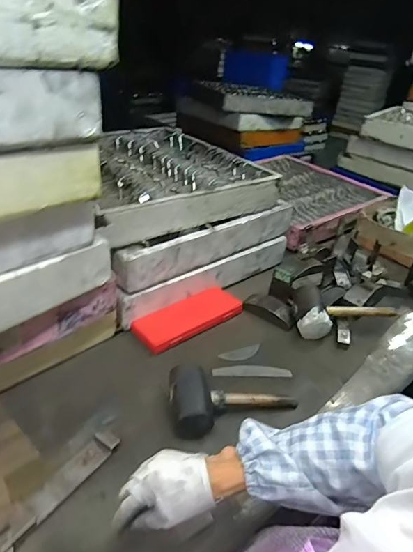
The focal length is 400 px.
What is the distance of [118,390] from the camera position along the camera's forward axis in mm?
747

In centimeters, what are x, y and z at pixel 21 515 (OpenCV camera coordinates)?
(-24.2, 31.4, 52.0)

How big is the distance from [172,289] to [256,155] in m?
1.540

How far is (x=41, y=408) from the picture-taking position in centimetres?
69.0

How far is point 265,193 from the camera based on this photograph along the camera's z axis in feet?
3.279

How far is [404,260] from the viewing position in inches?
48.01

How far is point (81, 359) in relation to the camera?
0.797 m

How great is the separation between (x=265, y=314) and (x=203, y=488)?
53.3 cm

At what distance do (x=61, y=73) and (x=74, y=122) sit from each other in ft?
0.189

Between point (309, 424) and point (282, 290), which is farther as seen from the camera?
point (282, 290)

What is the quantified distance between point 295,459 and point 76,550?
315mm

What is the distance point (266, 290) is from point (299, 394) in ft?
1.037

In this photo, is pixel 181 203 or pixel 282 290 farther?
pixel 282 290

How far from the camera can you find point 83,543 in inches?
20.37

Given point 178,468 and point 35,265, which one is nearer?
point 178,468

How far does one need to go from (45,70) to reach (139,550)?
591 millimetres

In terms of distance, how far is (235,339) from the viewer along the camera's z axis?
85.7cm

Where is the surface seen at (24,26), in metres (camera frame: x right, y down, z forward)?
(-0.196, -0.268, 0.426)

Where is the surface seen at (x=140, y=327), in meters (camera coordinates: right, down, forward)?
(-0.140, 0.108, 0.840)

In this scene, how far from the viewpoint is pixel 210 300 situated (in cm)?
95.2

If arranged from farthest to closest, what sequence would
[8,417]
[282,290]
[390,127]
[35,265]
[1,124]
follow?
[390,127], [282,290], [8,417], [35,265], [1,124]

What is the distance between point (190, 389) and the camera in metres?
0.657

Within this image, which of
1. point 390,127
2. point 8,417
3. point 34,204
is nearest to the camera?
point 34,204
